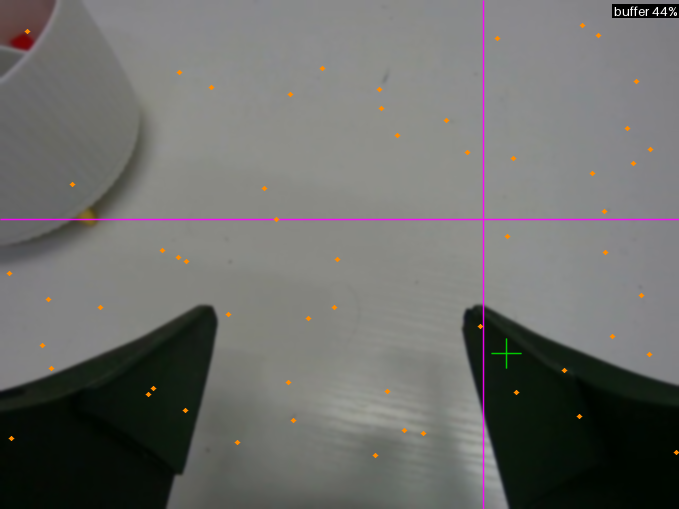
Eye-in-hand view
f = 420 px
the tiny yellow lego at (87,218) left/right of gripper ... left
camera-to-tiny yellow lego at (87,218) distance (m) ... 0.235
